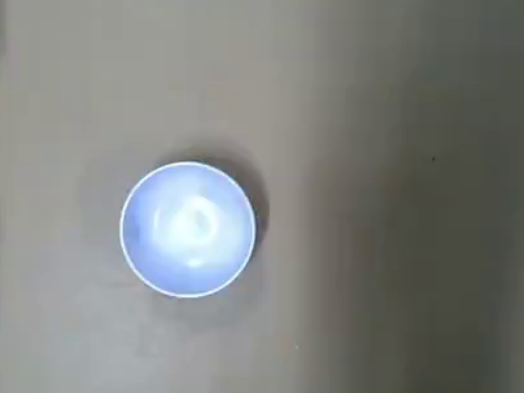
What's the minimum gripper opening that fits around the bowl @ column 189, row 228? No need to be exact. roughly 5 inches
